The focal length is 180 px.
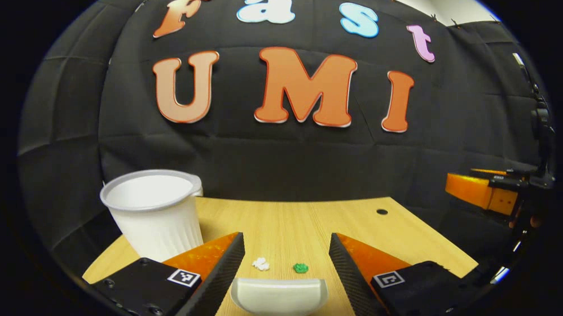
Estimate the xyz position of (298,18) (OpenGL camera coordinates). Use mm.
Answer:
(62, 630, -512)

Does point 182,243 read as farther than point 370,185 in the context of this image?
No

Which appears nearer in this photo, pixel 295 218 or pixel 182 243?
pixel 182 243

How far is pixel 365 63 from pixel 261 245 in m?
0.84

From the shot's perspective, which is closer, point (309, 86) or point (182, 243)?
point (182, 243)

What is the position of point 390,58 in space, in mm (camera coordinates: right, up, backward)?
(479, 494, -571)

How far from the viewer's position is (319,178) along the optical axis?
715 millimetres

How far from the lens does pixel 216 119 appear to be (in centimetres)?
61.6

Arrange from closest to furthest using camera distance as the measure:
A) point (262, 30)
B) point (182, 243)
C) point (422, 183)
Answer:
point (182, 243) → point (262, 30) → point (422, 183)

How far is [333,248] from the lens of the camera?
0.444 feet

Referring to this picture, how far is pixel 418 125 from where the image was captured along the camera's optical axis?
660mm

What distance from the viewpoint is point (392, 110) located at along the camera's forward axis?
0.64 metres

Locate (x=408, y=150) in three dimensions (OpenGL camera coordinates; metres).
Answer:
(0.590, 0.035, -0.693)

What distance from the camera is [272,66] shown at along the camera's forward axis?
22.10 inches

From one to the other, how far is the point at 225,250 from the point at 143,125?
78.7 centimetres

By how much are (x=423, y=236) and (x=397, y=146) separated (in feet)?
1.51

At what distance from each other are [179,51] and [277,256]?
914 mm

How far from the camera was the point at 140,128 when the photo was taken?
2.006ft

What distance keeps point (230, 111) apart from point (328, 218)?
1.943 feet

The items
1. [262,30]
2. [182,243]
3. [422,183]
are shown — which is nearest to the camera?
[182,243]

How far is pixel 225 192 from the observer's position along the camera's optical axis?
730 millimetres

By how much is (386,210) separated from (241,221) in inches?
24.75

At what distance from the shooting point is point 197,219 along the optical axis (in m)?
0.38
